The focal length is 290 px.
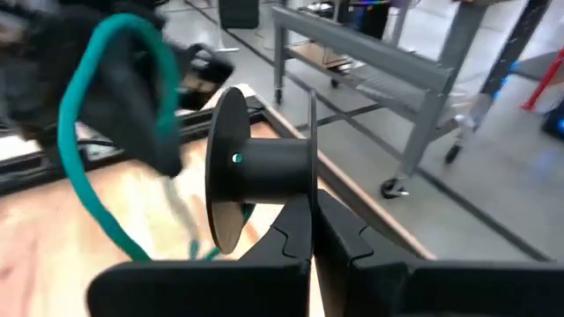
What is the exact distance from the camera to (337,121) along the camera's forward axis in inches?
83.75

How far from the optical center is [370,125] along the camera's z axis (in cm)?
209.3

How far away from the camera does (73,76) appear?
0.485 feet

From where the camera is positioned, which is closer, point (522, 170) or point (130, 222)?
point (130, 222)

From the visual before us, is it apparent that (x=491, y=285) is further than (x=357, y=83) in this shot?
No

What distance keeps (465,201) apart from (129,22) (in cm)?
177.3

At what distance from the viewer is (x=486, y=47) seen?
343.7cm

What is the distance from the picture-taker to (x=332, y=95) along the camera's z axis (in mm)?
2449

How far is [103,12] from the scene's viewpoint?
0.157 meters

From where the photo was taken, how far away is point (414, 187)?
5.247 feet

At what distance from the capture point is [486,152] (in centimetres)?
186.5

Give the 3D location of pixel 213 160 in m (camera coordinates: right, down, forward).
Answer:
(-0.025, 0.002, 0.107)

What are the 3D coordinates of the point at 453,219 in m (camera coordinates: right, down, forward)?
(0.864, 0.319, 1.421)

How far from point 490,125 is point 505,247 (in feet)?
3.904

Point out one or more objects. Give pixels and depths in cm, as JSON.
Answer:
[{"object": "spool", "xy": [252, 167], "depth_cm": 12.0}]

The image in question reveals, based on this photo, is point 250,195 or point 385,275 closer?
point 385,275

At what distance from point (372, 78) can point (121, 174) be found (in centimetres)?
138.7

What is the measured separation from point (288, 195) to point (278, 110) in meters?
2.135
